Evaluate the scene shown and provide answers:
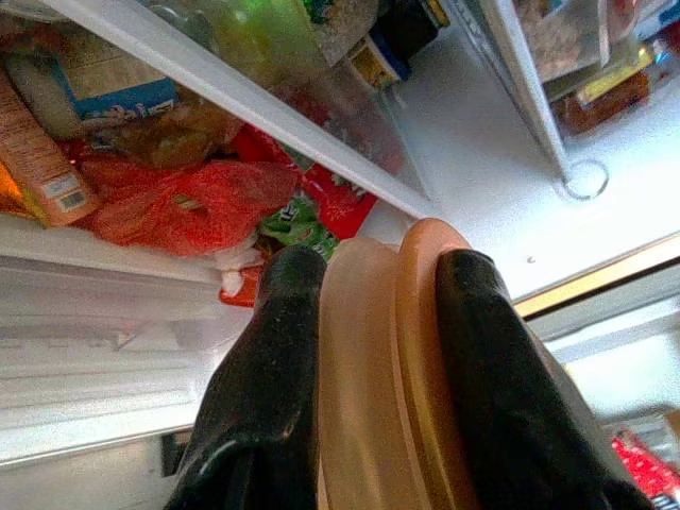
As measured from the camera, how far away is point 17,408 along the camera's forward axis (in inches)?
19.67

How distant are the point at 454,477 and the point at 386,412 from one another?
0.044ft

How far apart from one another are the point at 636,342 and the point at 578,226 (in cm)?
13.6

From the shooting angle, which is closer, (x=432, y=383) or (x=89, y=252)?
(x=432, y=383)

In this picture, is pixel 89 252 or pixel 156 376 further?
pixel 156 376

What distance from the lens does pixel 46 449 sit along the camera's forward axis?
19.95 inches

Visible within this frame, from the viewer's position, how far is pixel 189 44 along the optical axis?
21.9 cm

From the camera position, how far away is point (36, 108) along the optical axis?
0.304 meters

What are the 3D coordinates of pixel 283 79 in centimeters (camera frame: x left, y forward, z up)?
(6.3, 44.0, 18.0)

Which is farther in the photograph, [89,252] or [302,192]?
[302,192]

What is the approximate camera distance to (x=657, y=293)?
0.422 meters

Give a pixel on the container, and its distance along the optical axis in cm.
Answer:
(389,371), 7.2 cm

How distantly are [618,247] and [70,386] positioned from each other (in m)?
0.685

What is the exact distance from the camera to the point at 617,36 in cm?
30.6

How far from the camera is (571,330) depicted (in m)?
0.463

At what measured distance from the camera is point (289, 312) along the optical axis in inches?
2.86

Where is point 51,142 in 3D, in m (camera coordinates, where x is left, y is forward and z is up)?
(0.215, 0.313, 0.082)

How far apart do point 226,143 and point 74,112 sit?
125 mm
